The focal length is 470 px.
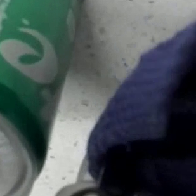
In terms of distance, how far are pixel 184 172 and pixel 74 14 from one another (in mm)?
81

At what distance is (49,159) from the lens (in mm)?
277

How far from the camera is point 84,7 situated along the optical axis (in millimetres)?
216

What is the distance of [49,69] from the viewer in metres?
0.151

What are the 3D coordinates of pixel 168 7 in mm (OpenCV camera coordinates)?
(32, -41, 211)

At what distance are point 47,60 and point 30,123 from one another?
2.7cm

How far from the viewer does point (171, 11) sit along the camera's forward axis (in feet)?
0.695

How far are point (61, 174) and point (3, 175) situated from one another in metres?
0.149

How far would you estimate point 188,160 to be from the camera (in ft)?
0.485

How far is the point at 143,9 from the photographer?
21.3 centimetres

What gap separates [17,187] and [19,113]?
0.082 ft

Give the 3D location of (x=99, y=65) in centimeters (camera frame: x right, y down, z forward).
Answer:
(0.1, -1.6, 23.4)

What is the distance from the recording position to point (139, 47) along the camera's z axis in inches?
8.86

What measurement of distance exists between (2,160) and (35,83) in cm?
2.4

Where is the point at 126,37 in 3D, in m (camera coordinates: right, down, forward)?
(0.014, -0.029, 0.222)

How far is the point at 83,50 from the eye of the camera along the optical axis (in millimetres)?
230

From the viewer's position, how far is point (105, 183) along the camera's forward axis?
0.418 feet
